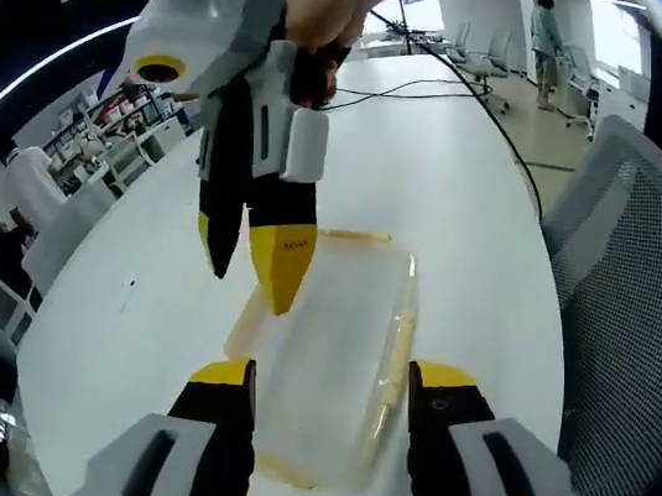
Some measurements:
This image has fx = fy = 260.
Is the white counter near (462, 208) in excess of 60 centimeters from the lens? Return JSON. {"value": false}
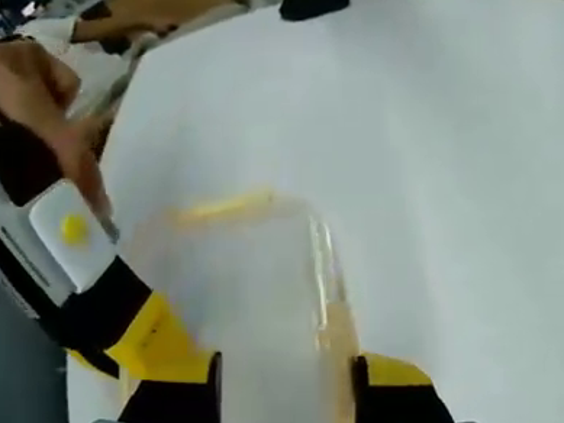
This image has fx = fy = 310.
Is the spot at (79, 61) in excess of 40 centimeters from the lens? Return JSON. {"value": true}
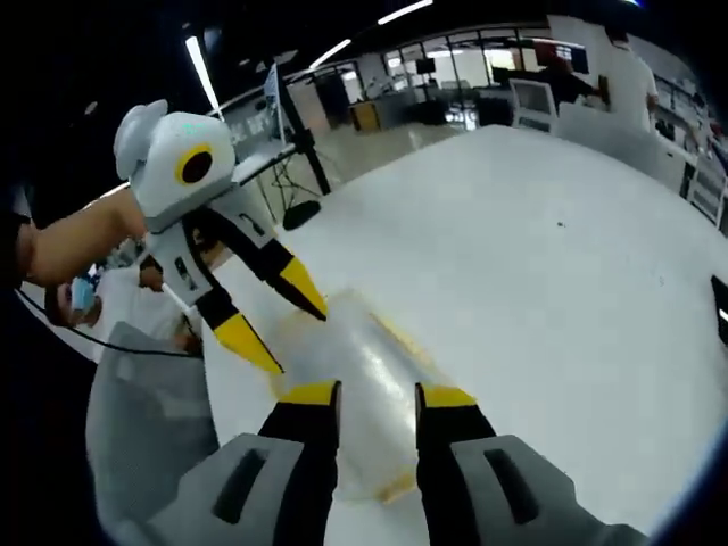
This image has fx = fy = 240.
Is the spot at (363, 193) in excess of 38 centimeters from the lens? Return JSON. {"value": true}
